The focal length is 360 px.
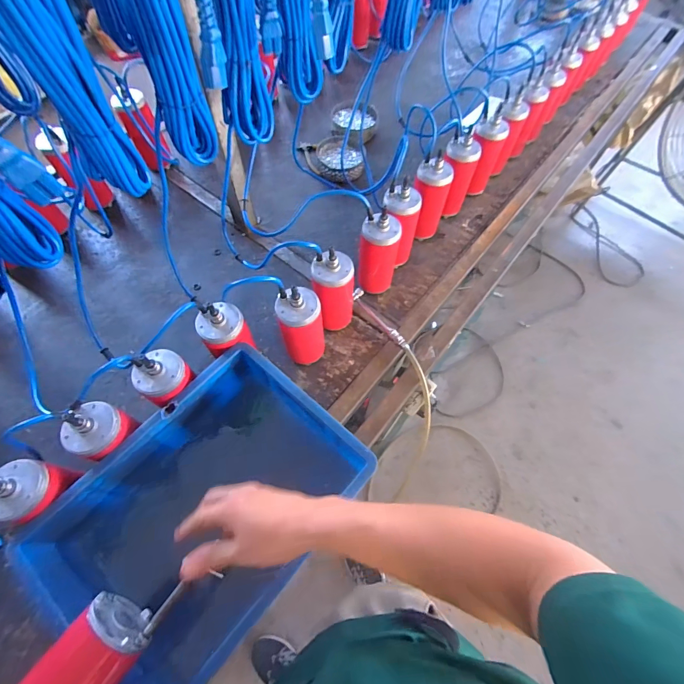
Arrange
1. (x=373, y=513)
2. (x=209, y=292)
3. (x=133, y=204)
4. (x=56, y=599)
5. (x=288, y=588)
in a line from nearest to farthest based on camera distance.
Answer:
(x=373, y=513)
(x=56, y=599)
(x=209, y=292)
(x=133, y=204)
(x=288, y=588)

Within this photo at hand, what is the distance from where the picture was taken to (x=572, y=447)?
1369 mm

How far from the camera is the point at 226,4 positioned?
0.407 metres

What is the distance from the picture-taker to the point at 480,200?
950mm

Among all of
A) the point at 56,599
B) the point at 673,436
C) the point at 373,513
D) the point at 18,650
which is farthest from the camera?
the point at 673,436

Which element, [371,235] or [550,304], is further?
[550,304]

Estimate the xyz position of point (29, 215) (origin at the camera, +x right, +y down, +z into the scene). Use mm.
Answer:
(-340, -138, 390)

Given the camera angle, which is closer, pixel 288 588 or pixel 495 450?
pixel 288 588

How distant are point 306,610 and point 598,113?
186.0cm

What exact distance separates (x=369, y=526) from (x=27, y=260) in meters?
0.478

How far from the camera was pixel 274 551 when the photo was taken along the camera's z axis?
363 mm

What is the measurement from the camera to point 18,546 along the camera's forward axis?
444 millimetres

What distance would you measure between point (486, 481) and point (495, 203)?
3.235ft

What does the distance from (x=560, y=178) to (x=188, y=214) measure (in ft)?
3.258

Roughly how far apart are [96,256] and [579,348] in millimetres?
1782

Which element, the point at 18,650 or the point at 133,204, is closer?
the point at 18,650

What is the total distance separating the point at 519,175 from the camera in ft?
3.229

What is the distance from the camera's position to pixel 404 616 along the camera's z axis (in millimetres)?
464

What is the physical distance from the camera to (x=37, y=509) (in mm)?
459

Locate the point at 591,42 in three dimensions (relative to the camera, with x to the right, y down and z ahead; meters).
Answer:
(0.680, -0.819, 0.979)

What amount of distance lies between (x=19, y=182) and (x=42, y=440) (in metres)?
0.570

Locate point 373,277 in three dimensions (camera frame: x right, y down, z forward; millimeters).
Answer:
(69, -140, 774)

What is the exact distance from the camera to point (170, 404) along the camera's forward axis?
54.6 centimetres
